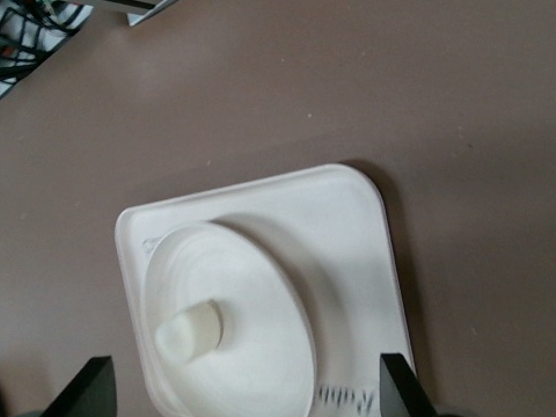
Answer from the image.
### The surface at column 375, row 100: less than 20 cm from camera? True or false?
false

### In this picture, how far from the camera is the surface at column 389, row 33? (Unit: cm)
27.8

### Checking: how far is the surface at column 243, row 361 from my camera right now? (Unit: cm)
39.9

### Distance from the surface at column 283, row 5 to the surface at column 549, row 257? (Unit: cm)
23.9

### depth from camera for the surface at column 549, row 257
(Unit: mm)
245

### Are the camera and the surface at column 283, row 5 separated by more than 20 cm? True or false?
true

